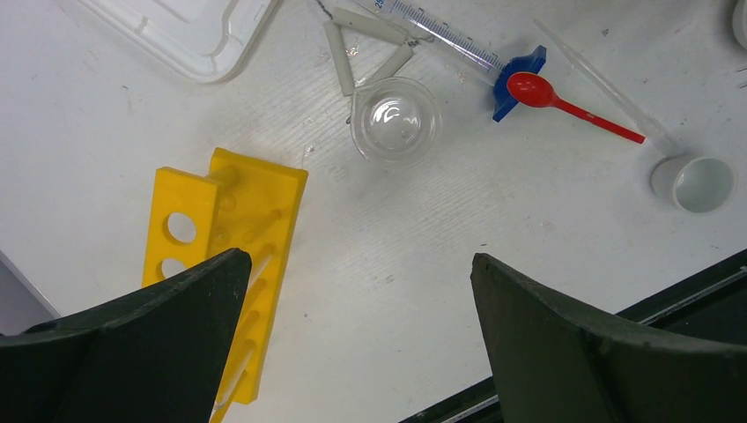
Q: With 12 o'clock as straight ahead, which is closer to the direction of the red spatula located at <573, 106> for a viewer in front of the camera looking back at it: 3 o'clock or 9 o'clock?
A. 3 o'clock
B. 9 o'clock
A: B
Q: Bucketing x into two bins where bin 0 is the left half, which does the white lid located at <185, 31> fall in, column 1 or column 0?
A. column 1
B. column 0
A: B
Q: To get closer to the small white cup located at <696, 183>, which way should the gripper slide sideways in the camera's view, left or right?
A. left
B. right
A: B
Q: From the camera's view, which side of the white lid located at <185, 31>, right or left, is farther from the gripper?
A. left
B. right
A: A
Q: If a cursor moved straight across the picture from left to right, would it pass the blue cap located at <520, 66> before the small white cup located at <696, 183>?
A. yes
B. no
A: A
